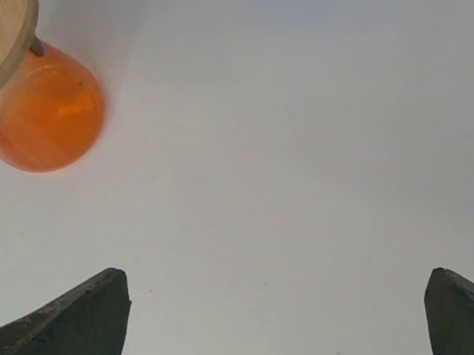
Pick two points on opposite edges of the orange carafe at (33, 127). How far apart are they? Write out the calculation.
Physical span ≈ 8.6 cm
Opposite edges: (5, 160), (85, 67)
Span in the image = √((85 - 5)² + (160 - 67)²) = 123 px
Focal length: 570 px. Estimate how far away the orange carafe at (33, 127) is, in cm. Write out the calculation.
Depth = focal length · physical span / span in the image = 570 · 8.6 / 123 = 39.9 cm
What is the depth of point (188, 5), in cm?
43.3
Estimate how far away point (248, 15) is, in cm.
42.8
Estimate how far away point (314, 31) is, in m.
0.421
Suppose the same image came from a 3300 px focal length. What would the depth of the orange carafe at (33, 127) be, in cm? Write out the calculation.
Depth = focal length · physical span / span in the image = 3300 · 8.6 / 123 = 230.7 cm
